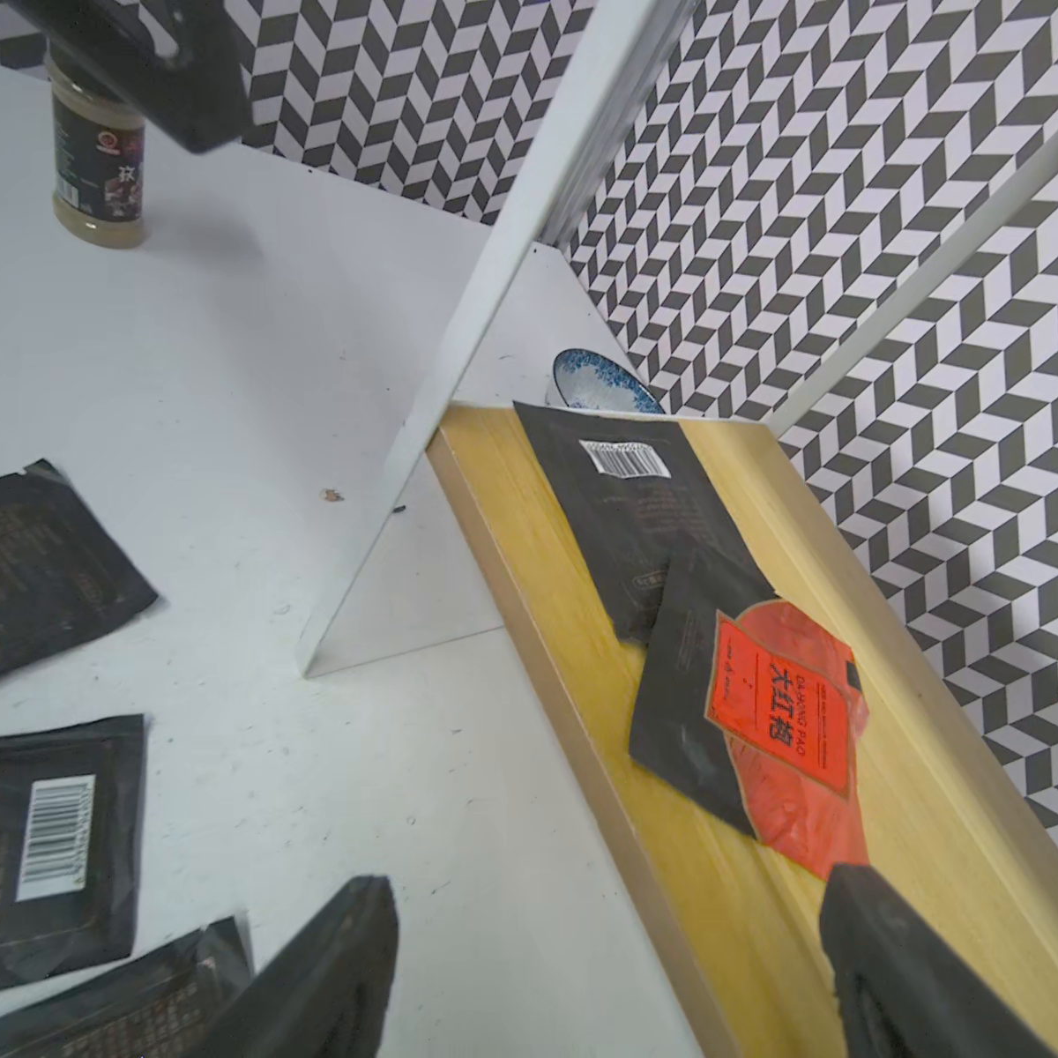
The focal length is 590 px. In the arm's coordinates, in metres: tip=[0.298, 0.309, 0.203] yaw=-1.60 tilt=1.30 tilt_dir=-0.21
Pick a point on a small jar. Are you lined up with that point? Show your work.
Small jar: at (98, 126)
Spot straight below the gripper: (294, 1045)
Offset right in the picture ≈ -0.225 m
Offset up in the picture ≈ 0.321 m
Picture right, in the arm's axes = (cos(yaw), sin(yaw)) = (cos(-1.60), sin(-1.60)) = (-0.029, -1.000)
Picture up, in the arm's axes = (-sin(yaw), cos(yaw)) = (1.000, -0.029)
Move = offset right · picture right + offset up · picture up = -0.225 · (-0.029, -1.000) + 0.321 · (1.000, -0.029) = (0.328, 0.216) m
Goal = tip + move = (0.298, 0.309) + (0.328, 0.216) = (0.626, 0.525) m
Distance to move = √(0.328² + 0.216²) = 0.393 m
Lined up (within 0.02 m)? 0.393 ≥ 0.02, so no
